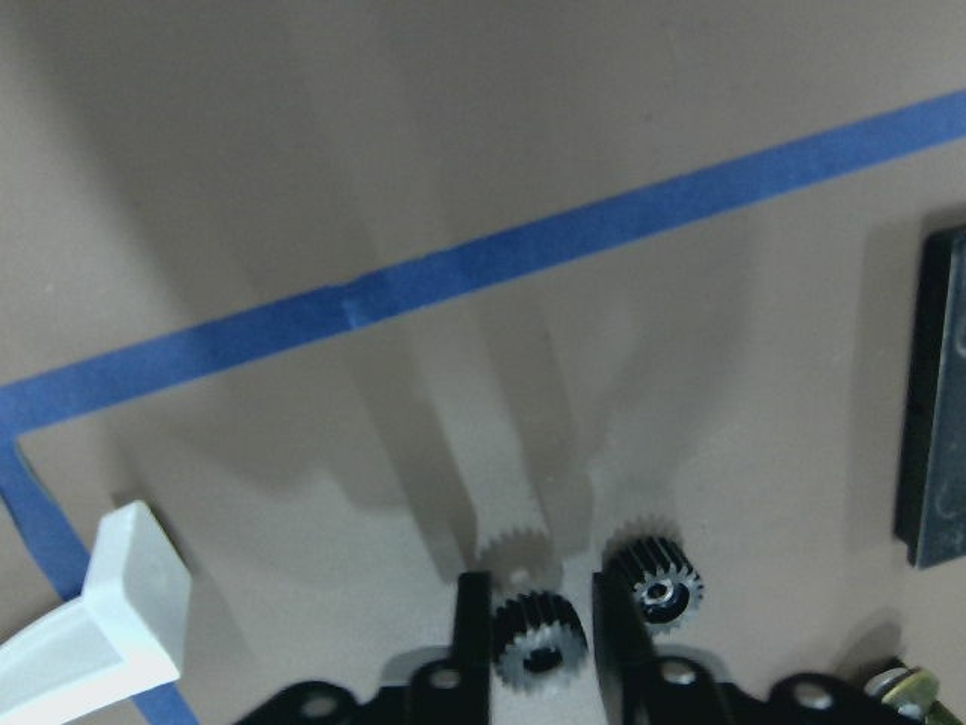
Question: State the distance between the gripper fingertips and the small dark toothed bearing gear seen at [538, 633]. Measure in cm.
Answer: Looks like 1.0cm.

